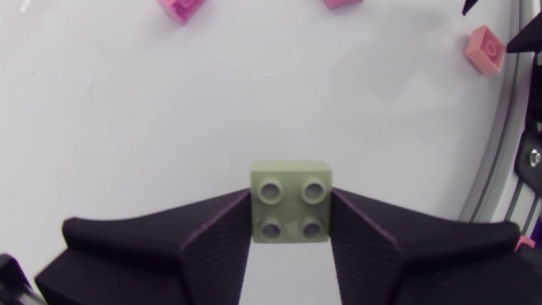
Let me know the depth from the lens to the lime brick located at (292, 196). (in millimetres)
95 millimetres
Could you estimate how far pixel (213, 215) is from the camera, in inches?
2.6 inches
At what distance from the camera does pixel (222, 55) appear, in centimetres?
16.8 centimetres
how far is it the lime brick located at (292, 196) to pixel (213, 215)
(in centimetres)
3.7 centimetres
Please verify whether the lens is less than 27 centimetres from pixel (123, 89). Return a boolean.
True
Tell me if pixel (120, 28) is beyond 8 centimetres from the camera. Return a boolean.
True
